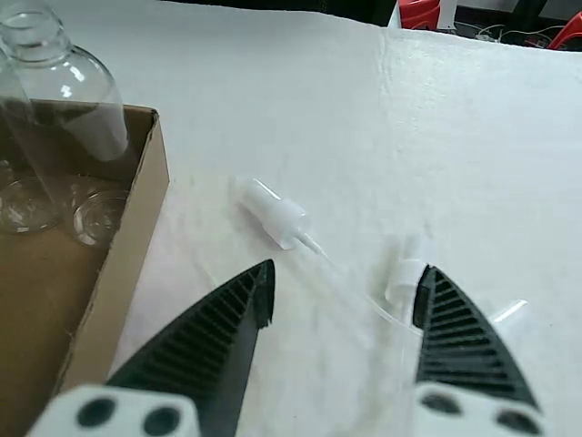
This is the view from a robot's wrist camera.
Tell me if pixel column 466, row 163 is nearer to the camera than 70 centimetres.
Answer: Yes
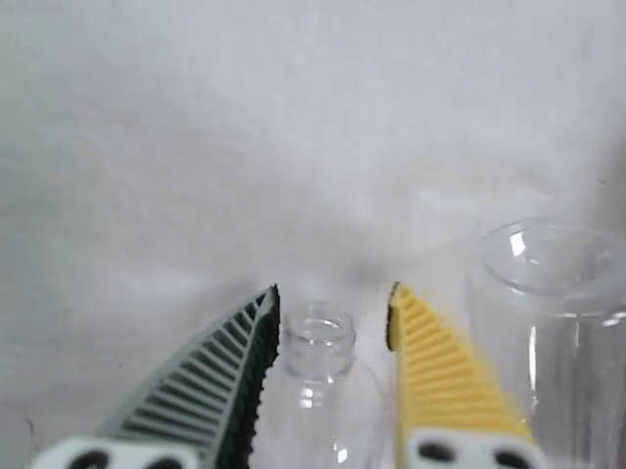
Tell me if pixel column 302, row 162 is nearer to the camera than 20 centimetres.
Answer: Yes
